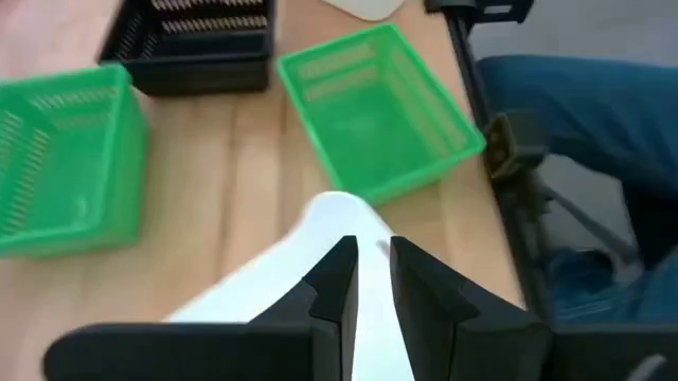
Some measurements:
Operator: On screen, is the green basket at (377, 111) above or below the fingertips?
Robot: above
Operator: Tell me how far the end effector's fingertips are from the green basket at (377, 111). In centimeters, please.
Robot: 25.5 cm
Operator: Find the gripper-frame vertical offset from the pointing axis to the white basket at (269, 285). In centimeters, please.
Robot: down: 8.0 cm
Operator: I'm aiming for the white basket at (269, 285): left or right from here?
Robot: left
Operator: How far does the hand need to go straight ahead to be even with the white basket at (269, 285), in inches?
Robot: 3.8 in
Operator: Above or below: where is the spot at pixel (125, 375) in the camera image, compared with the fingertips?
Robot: below
